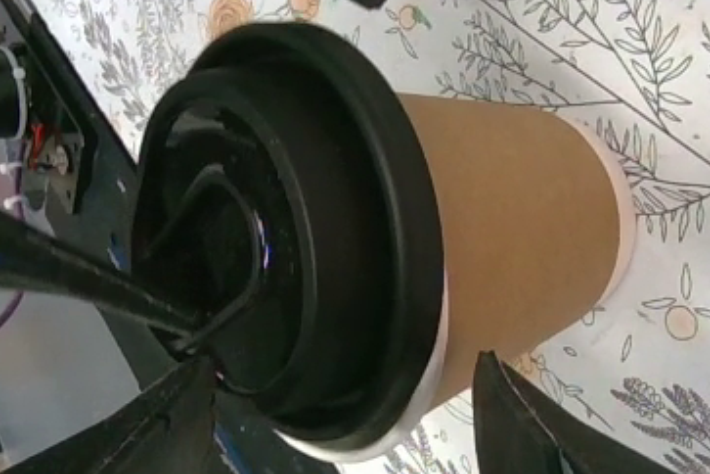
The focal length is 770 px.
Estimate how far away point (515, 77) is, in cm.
22.9
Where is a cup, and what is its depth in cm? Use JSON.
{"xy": [364, 237], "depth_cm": 13.1}
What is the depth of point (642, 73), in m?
0.20
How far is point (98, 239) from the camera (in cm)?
50.3
